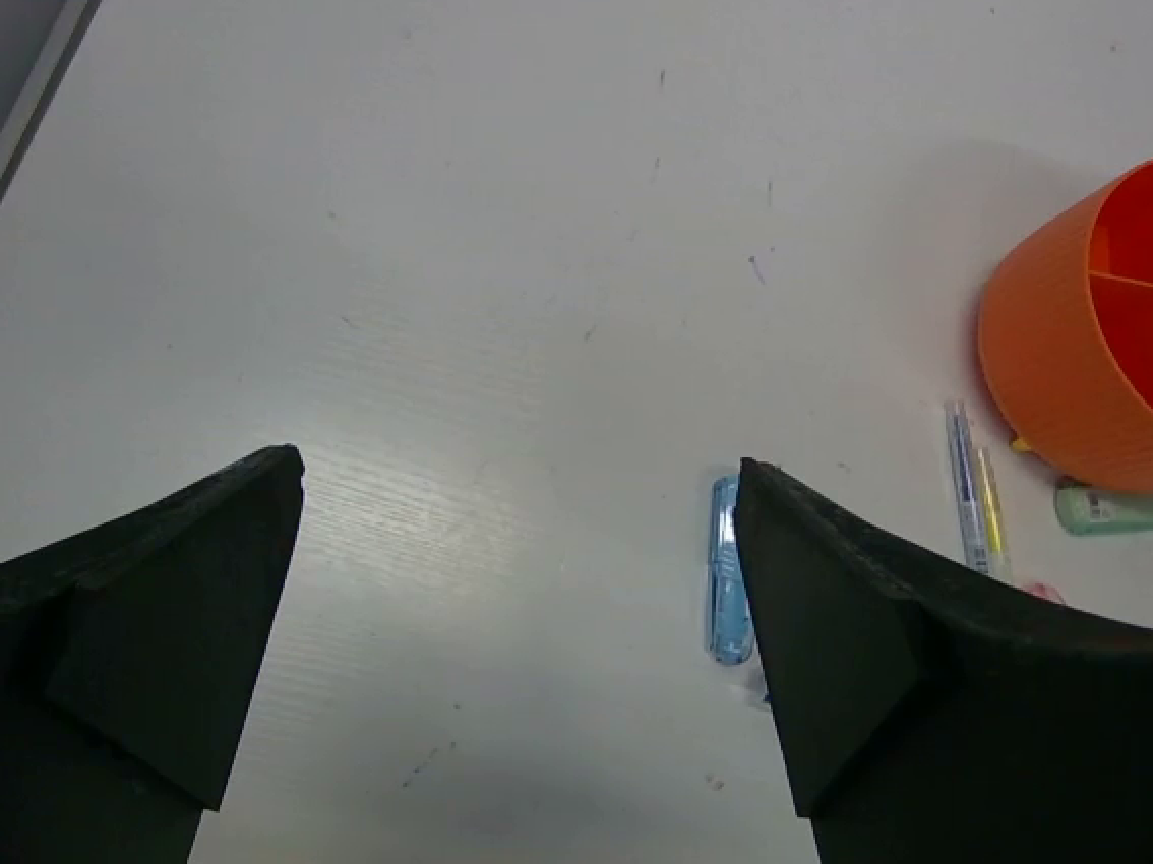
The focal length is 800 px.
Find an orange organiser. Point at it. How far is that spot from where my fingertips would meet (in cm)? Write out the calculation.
Where the fingertips would meet: pixel (512, 472), depth ≈ 14.9 cm
Orange organiser: pixel (1088, 305), depth ≈ 32.7 cm
Forward = object depth − fingertip depth = 32.7 − 14.9 = 17.8 cm
Right of the fingertips ≈ 23.1 cm
Down from the fingertips ≈ -4.9 cm
Distance = √(forward² + right² + down²) = √(17.8² + 23.1² + (-4.9)²) = 29.6 cm
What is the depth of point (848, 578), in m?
0.09
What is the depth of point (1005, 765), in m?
0.06
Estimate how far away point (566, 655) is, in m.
0.35
